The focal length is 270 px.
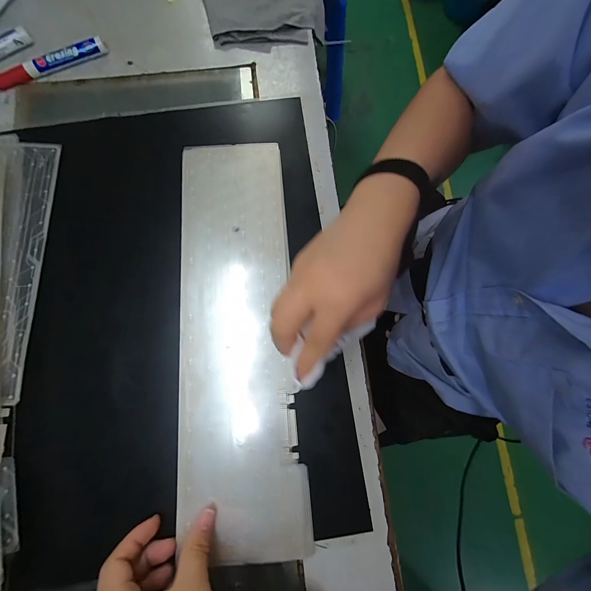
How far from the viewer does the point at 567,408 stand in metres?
0.20

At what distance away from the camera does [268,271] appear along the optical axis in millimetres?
287

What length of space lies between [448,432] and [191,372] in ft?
1.50

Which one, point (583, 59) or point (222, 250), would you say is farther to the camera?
point (222, 250)

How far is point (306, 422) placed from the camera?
0.26 meters

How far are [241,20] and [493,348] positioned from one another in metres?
0.51

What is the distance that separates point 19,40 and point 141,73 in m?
0.16

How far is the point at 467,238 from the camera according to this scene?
1.014 feet

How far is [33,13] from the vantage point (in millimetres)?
362

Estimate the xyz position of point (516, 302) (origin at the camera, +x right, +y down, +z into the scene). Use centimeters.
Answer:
(20.5, 0.7, 24.8)

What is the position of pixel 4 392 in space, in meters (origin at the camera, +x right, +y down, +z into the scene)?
(-0.270, 0.089, 0.248)

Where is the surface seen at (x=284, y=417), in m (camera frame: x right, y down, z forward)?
(-0.011, 0.118, 0.260)

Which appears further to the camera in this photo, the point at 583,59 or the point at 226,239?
the point at 226,239

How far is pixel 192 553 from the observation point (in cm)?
21.5

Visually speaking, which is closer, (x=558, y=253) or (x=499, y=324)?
(x=558, y=253)

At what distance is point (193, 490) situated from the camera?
0.792 ft

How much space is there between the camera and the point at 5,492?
0.23 meters

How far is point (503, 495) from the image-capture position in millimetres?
1031

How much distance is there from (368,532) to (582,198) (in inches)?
12.52

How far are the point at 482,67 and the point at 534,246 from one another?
0.525 feet

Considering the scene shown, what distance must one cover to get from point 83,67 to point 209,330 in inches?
15.33
